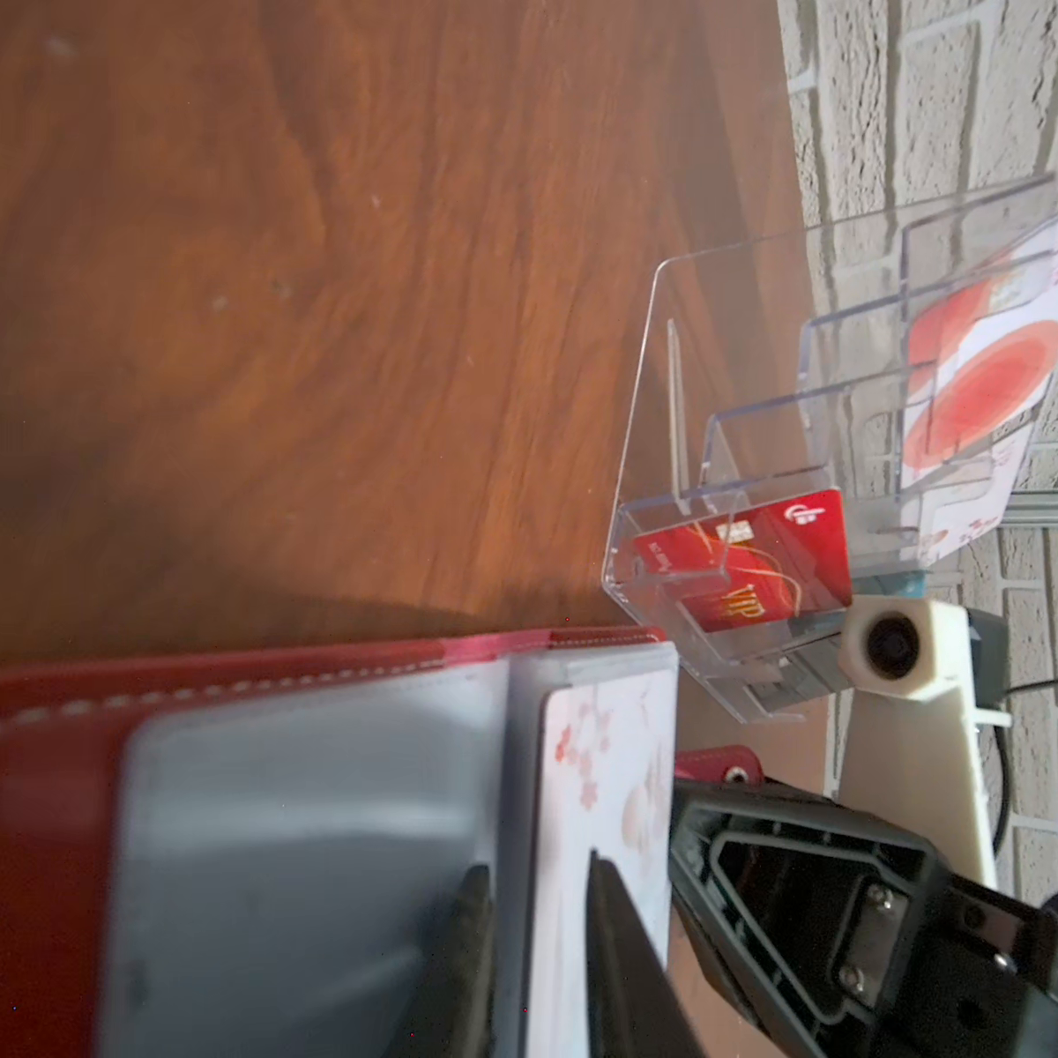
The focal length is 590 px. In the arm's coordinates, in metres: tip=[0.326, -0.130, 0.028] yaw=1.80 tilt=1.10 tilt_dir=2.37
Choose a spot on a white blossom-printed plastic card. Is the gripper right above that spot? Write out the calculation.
White blossom-printed plastic card: pixel (606, 778)
Where the gripper would land: (537, 892)
Error right in the image ≈ 0.025 m
Error up in the image ≈ 0.010 m
Image right, in the arm's axes = (cos(yaw), sin(yaw)) = (cos(1.80), sin(1.80)) = (-0.227, 0.974)
Image up, in the arm's axes = (-sin(yaw), cos(yaw)) = (-0.974, -0.227)
Move = error right × image right + error up × image up = 0.025 × (-0.227, 0.974) + 0.010 × (-0.974, -0.227) = (-0.015, 0.022) m
Goal = tip + move = (0.326, -0.130) + (-0.015, 0.022) = (0.311, -0.108) m
Distance to move = √((-0.015)² + 0.022²) = 0.027 m
Lined up (within 0.02 m)? 0.027 ≥ 0.02, so no
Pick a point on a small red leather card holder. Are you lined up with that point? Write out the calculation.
Small red leather card holder: pixel (14, 824)
Where the gripper would land: (537, 892)
Error right in the image ≈ -0.061 m
Error up in the image ≈ 0.028 m
Image right, in the arm's axes = (cos(yaw), sin(yaw)) = (cos(1.80), sin(1.80)) = (-0.227, 0.974)
Image up, in the arm's axes = (-sin(yaw), cos(yaw)) = (-0.974, -0.227)
Move = error right × image right + error up × image up = -0.061 × (-0.227, 0.974) + 0.028 × (-0.974, -0.227) = (-0.013, -0.066) m
Goal = tip + move = (0.326, -0.130) + (-0.013, -0.066) = (0.313, -0.196) m
Distance to move = √((-0.013)² + (-0.066)²) = 0.067 m
Lined up (within 0.02 m)? 0.067 ≥ 0.02, so no
